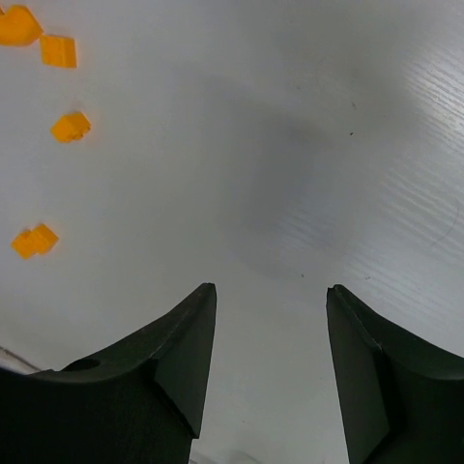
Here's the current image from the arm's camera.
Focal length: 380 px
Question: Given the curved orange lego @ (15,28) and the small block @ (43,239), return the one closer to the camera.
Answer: The curved orange lego.

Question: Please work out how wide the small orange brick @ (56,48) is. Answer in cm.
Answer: I'd put it at 2.0 cm.

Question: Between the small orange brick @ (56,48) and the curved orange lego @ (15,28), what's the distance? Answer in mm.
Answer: approx 30 mm

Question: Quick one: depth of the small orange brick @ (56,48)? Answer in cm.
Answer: Looks like 21.7 cm.

